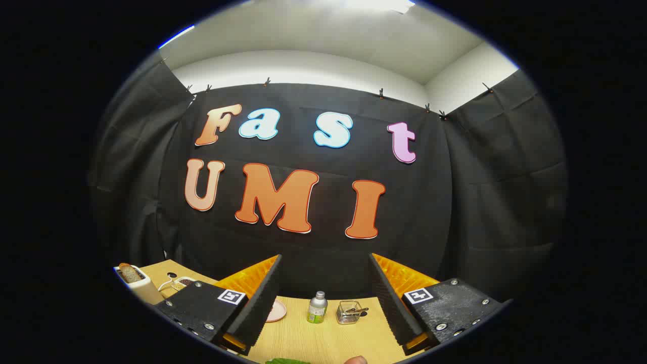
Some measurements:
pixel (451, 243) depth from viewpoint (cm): 73.9
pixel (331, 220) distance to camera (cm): 72.8
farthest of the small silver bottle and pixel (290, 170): pixel (290, 170)
